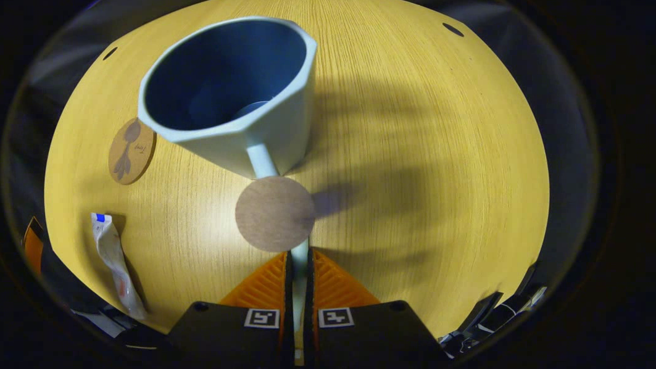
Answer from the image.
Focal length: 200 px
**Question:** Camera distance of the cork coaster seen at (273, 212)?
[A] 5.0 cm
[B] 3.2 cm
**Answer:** [A] 5.0 cm

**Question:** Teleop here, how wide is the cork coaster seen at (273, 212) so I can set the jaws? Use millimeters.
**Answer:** 21 mm

